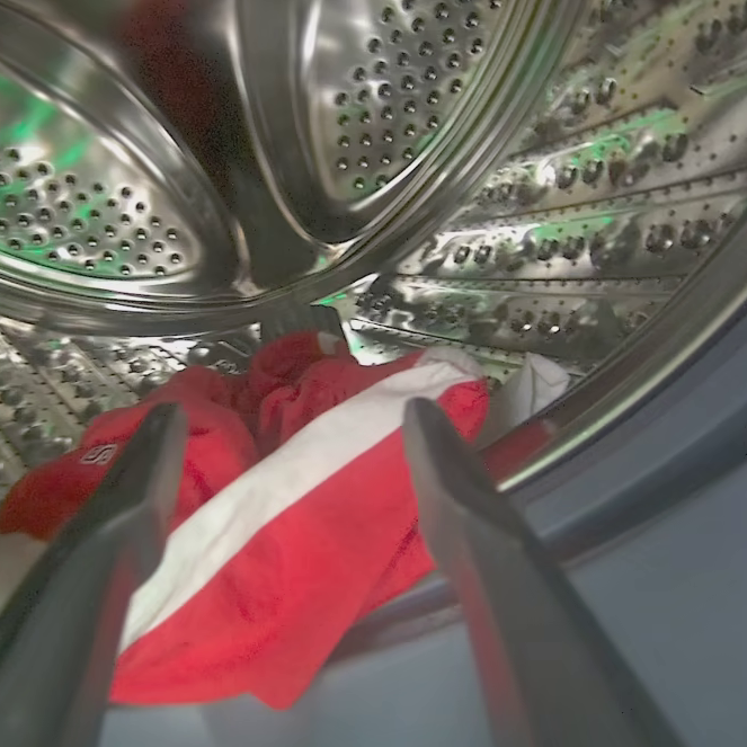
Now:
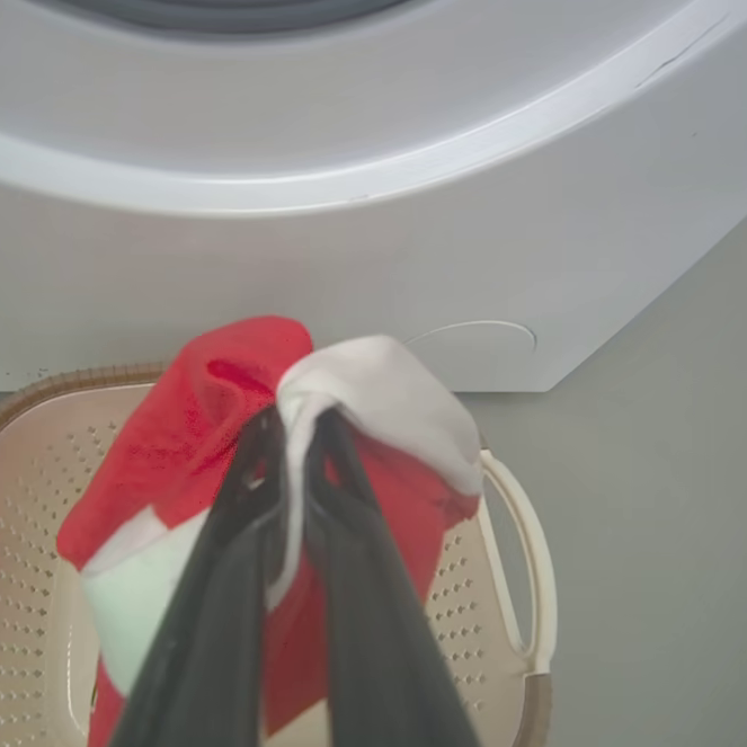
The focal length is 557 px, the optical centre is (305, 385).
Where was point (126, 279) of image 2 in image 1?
out of view
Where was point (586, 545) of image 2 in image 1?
out of view
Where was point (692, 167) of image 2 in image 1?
out of view
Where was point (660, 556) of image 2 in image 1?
out of view
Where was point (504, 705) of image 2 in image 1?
out of view
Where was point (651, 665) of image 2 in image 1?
out of view
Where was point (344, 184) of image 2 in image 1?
out of view
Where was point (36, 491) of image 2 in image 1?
out of view
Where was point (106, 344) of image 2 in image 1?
out of view
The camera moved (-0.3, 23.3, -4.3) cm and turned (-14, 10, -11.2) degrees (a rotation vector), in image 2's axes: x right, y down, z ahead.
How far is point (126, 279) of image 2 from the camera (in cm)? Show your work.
In image 1: out of view, so can't triangulate
Depth ≈ 32.7 cm
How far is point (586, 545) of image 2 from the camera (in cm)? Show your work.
In image 1: out of view, so can't triangulate
Depth ≈ 47.1 cm
